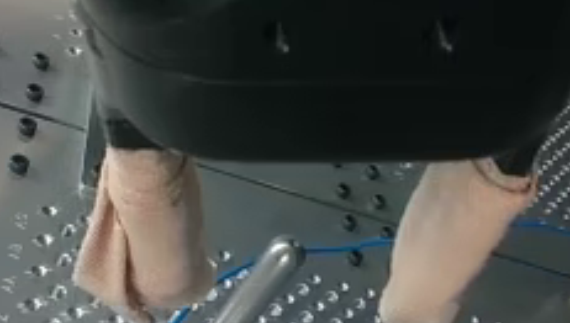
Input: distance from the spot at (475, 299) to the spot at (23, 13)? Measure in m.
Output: 0.356
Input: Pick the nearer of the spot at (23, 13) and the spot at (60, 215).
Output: spot at (60, 215)
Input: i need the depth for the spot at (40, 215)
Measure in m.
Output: 0.387
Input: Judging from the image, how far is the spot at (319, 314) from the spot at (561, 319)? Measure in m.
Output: 0.214
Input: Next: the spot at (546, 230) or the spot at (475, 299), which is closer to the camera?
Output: spot at (475, 299)
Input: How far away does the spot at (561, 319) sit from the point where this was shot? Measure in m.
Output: 0.544
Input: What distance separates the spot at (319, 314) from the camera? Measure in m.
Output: 0.432
